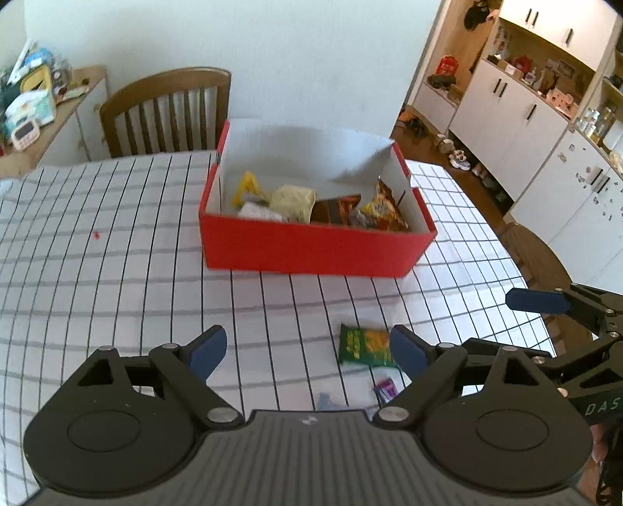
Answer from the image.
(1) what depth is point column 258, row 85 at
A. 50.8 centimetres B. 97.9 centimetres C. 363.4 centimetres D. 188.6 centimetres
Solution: B
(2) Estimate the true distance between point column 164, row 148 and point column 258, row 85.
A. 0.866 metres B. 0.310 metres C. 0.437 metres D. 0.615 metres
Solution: C
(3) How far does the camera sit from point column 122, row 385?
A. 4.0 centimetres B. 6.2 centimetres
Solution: B
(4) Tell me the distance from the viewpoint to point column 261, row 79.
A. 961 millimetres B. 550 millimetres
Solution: A
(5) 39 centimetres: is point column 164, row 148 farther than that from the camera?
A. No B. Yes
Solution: B
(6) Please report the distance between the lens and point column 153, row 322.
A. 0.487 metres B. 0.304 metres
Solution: B
